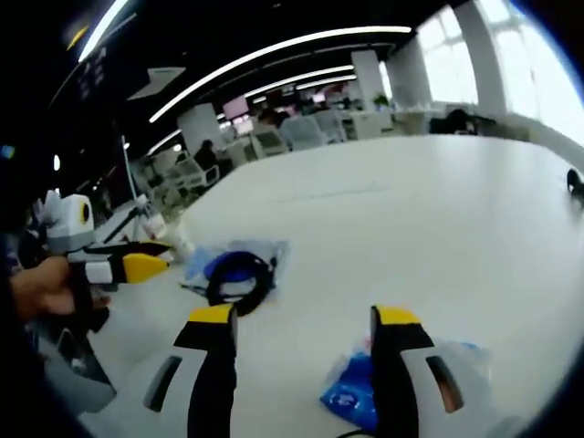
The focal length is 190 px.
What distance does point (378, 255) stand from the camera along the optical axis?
10.47 inches

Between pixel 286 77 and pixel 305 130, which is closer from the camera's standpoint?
pixel 305 130

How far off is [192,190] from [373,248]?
3772 millimetres

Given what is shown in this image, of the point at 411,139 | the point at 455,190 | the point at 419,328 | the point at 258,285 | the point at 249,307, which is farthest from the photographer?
the point at 411,139

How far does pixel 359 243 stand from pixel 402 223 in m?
0.09

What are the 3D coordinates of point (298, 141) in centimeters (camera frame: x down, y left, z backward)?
(-101.3, 3.0, -228.7)

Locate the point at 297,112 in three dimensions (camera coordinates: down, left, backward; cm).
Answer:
(-190.5, 7.3, -297.5)

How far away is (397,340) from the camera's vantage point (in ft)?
0.21

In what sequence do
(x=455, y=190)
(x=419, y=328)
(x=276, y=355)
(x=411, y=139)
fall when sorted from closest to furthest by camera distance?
(x=419, y=328) → (x=276, y=355) → (x=455, y=190) → (x=411, y=139)

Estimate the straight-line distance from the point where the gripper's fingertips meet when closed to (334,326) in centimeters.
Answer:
9.6

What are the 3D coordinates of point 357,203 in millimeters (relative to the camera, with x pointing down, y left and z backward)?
(-42, -121, -405)

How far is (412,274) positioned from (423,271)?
17mm

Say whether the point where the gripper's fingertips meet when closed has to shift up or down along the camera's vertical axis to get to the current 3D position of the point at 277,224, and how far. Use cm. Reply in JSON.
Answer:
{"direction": "up", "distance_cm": 5.2}

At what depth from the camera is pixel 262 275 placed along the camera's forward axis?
0.897 feet

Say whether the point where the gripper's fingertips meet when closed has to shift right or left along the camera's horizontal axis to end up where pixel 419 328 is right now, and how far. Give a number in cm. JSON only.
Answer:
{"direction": "right", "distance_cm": 4.5}

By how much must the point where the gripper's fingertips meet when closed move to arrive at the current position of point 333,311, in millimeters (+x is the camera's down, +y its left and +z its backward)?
(51, -27, -84)

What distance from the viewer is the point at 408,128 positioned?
9.695 feet

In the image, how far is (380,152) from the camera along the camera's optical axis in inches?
26.23

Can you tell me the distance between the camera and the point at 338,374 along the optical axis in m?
0.14

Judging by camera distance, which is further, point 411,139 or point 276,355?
point 411,139

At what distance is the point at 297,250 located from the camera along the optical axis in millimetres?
326

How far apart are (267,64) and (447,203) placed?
5724 millimetres

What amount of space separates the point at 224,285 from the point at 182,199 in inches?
166.03

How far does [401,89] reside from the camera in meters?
4.00

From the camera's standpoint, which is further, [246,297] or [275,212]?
[275,212]

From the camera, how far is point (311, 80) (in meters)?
4.54

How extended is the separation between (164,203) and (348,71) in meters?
5.98
